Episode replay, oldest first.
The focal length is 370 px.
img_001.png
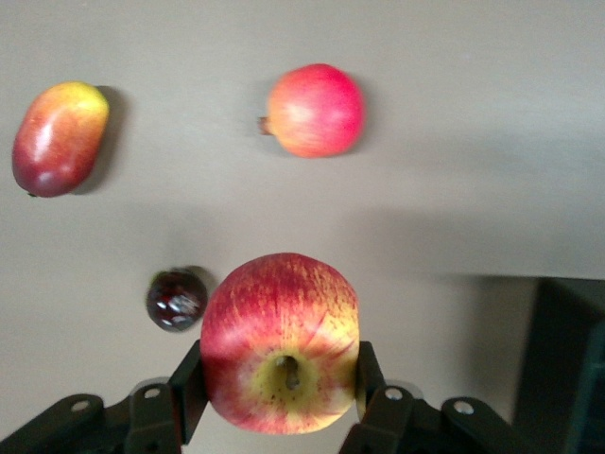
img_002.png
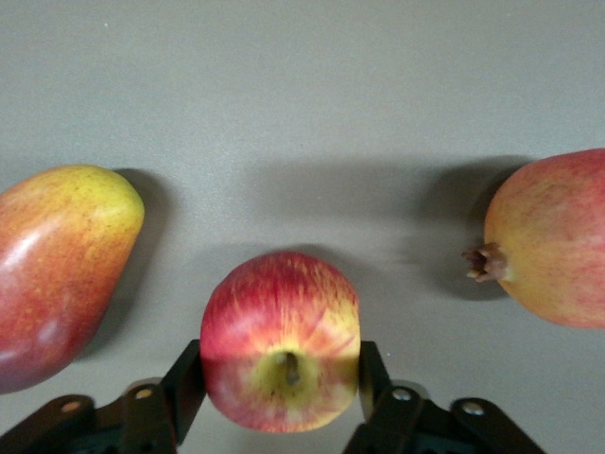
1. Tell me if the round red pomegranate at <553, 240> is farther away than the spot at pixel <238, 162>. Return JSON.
{"answer": false}
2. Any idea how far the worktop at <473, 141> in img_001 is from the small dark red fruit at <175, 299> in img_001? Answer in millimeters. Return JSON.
{"answer_mm": 315}
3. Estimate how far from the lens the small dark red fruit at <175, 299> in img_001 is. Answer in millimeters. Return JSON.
{"answer_mm": 353}
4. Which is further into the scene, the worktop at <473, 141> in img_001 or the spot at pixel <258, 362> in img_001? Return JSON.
{"answer": "worktop at <473, 141> in img_001"}
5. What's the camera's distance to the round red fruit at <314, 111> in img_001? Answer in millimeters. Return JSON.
{"answer_mm": 274}
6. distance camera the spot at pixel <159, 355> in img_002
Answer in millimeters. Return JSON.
{"answer_mm": 205}
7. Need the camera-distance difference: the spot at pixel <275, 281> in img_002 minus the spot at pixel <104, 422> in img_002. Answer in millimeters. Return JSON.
{"answer_mm": 29}
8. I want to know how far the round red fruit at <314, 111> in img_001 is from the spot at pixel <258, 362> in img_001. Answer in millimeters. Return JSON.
{"answer_mm": 199}
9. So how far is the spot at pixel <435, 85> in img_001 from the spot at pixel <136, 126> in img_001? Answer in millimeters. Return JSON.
{"answer_mm": 288}
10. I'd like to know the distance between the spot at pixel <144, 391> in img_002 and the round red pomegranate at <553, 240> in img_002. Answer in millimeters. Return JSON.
{"answer_mm": 150}
